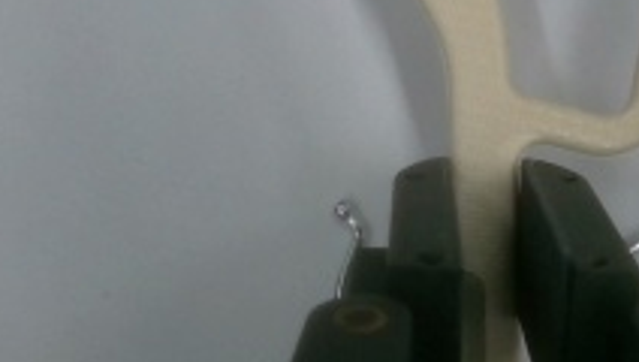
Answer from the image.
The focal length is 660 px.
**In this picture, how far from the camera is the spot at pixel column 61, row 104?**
Relative to the camera, the spot at pixel column 61, row 104 sits at a depth of 138 millimetres.

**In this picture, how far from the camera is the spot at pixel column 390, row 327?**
Relative to the camera, the spot at pixel column 390, row 327 sits at a depth of 66 millimetres.

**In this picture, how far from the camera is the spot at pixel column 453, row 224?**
Relative to the camera, the spot at pixel column 453, row 224 sits at a depth of 79 millimetres.

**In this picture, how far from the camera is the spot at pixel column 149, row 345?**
Relative to the camera, the spot at pixel column 149, row 345 sits at a depth of 135 millimetres.

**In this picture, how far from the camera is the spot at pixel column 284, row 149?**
Relative to the camera, the spot at pixel column 284, row 149 sits at a depth of 131 millimetres.

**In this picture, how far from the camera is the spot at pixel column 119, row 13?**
Relative to the camera, the spot at pixel column 119, row 13 sits at a depth of 136 millimetres.

